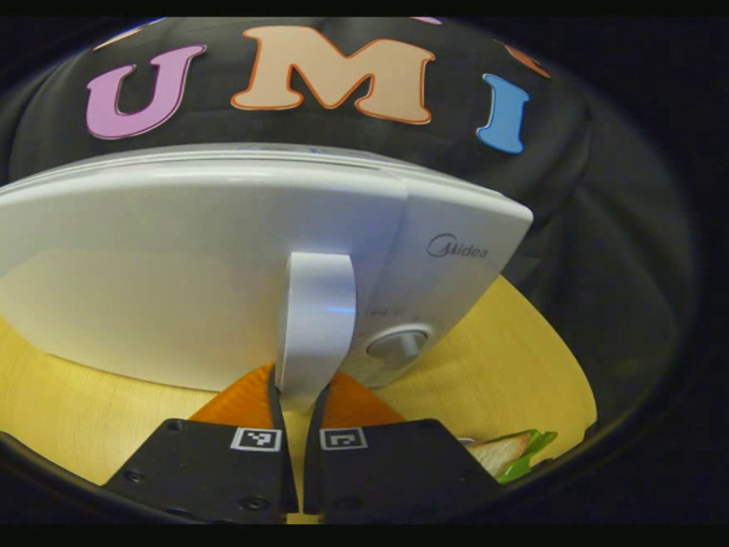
measured depth of the white microwave at (200, 246) - 0.085 meters
the spot at (295, 268) vs the dial at (400, 343) farther - The dial at (400, 343)
the upright white door handle at (316, 312) distance from lens - 0.085 meters
distance between the spot at (321, 256) and the dial at (400, 343) - 0.086 meters
closer to camera (the spot at (142, 341) vs the spot at (456, 174)) - The spot at (142, 341)
